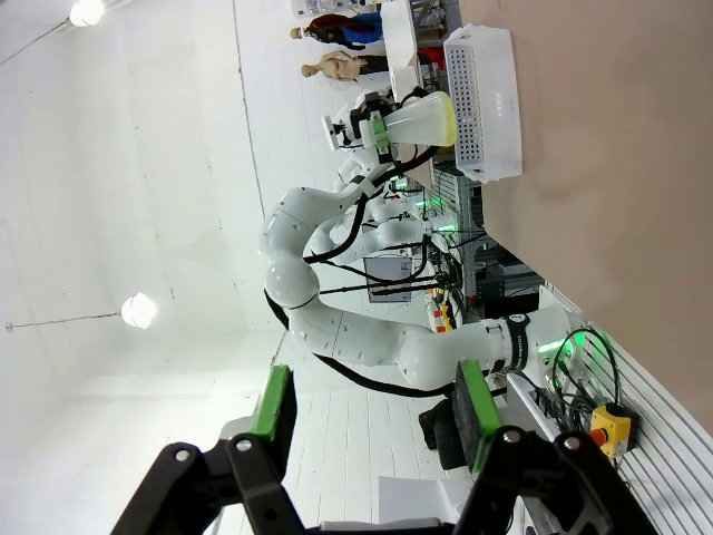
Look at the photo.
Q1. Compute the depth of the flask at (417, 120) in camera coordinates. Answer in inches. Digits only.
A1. 27.0

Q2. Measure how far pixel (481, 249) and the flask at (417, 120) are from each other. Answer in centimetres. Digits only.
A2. 165.9

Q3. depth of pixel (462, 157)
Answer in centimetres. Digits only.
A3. 84.6

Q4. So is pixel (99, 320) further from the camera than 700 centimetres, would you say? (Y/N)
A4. N

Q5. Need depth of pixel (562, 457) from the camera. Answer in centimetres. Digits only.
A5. 8.9

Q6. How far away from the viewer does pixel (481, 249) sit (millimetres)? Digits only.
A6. 2227

